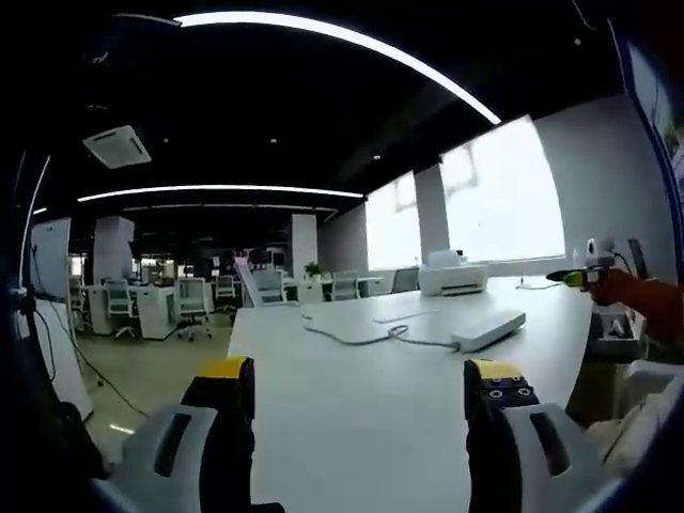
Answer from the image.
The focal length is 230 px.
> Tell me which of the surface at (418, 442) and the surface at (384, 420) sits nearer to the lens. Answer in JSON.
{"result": "surface at (418, 442)"}
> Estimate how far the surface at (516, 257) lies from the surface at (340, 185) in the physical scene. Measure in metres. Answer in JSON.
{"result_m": 3.54}
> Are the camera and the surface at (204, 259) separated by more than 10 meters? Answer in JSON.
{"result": false}
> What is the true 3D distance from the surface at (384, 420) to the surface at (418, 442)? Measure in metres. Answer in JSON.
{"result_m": 0.05}
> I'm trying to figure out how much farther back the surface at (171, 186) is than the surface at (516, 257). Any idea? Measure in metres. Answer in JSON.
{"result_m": 0.55}
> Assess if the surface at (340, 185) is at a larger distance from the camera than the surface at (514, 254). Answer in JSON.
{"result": true}
